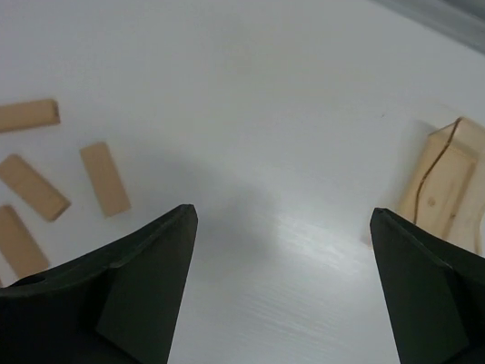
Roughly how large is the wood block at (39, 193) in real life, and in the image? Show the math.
True size ≈ 8.0 cm
Endpoints: (3, 161), (61, 213)
Size in the image = √((61 - 3)² + (213 - 161)²) = 78 px
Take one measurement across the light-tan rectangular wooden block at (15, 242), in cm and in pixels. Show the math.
True size ≈ 3.1 cm
Endpoints: (2, 252), (29, 234)
Size in the image = √((29 - 2)² + (252 - 234)²) = 32 px
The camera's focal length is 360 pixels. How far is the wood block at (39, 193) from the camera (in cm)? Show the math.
Depth = focal length × true size / size in the image = 360 × 8.0 / 78 = 36.9 cm
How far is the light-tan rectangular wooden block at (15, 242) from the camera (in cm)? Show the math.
Depth = focal length × true size / size in the image = 360 × 3.1 / 32 = 34.9 cm
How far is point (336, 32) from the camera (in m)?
0.430
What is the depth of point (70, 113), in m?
0.380
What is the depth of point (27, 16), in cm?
38.6
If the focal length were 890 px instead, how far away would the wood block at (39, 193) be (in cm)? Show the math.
Depth = focal length × true size / size in the image = 890 × 8.0 / 78 = 91.3 cm
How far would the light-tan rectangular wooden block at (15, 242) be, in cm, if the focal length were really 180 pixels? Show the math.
Depth = focal length × true size / size in the image = 180 × 3.1 / 32 = 17.4 cm
